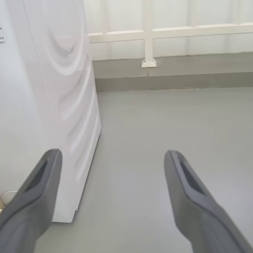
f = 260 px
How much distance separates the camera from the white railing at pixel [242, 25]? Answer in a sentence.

It's roughly 123 centimetres from the lens.

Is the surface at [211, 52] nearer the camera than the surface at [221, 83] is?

nope

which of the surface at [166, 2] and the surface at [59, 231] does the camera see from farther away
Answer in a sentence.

It's the surface at [166, 2].

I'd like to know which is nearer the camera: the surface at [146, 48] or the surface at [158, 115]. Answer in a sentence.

I'd say the surface at [158, 115].

